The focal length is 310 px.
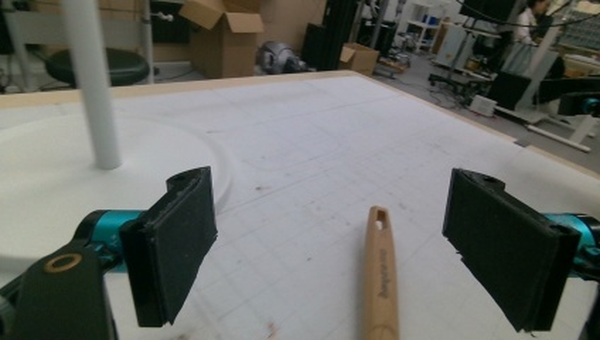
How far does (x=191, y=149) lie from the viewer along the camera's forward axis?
310 mm

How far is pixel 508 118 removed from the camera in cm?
303.8

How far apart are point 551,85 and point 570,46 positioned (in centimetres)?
379.2

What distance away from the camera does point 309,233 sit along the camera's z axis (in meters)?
0.26

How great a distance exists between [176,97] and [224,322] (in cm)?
34.7

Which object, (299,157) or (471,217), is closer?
(471,217)

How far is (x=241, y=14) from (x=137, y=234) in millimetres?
2289

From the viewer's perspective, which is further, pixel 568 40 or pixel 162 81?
pixel 568 40

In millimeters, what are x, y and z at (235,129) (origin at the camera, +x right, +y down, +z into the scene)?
(-81, -51, 387)

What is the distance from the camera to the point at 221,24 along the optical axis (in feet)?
6.81

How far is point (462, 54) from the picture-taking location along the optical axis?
11.847 feet

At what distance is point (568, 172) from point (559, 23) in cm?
357.8

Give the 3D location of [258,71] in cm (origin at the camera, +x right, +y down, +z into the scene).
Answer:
(-35.3, -82.6, 258.1)

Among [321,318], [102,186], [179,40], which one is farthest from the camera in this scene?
[179,40]

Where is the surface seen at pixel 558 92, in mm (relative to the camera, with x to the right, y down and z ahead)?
(330, -99, 390)

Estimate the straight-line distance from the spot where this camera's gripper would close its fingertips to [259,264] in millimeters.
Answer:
128

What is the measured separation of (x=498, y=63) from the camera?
346.7 cm

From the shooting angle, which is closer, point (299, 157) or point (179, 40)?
point (299, 157)

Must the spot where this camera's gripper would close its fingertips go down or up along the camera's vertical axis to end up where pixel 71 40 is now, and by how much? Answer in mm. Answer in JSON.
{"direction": "up", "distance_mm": 94}

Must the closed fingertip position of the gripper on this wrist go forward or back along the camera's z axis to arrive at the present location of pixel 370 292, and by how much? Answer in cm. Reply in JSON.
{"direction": "forward", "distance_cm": 8.3}

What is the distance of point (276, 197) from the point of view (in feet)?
0.95

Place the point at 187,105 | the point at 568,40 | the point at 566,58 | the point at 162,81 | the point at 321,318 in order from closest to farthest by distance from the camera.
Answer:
the point at 321,318 < the point at 187,105 < the point at 162,81 < the point at 566,58 < the point at 568,40

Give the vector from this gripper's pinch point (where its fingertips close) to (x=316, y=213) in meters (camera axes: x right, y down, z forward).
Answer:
(0.005, 0.032, 0.166)

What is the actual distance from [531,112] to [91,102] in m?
3.90

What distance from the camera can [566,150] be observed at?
2494mm

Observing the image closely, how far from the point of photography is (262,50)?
2.59 meters

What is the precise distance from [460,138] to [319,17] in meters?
3.19
